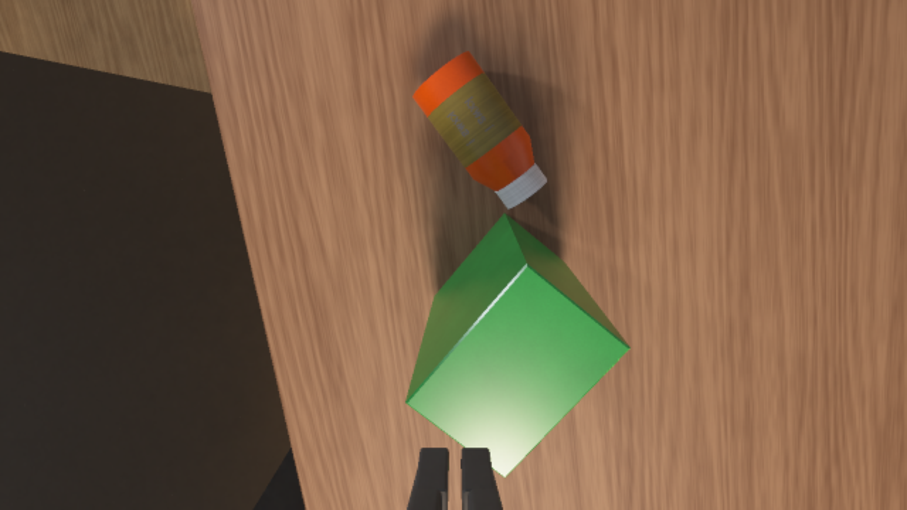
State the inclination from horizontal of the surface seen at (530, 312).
0°
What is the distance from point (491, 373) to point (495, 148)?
140 mm
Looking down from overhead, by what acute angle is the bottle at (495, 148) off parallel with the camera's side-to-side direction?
53°
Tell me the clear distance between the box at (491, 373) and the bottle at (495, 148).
5 mm
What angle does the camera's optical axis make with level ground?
78°
